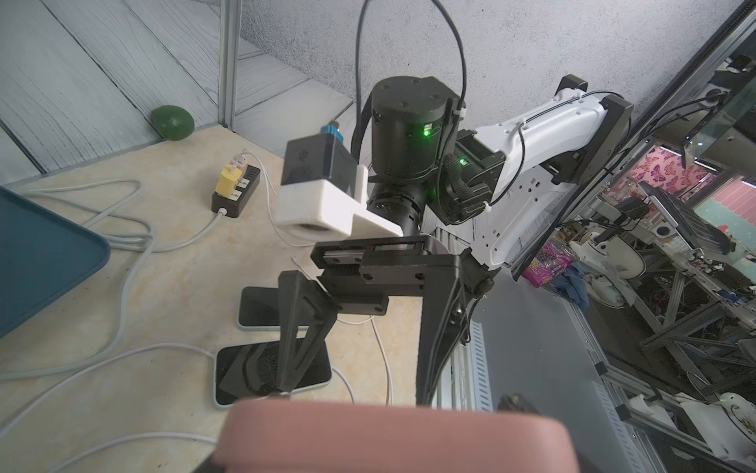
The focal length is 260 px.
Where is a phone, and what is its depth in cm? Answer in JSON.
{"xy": [258, 304], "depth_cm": 41.0}
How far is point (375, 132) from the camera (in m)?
0.204
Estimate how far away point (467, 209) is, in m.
0.277
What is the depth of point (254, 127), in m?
0.751
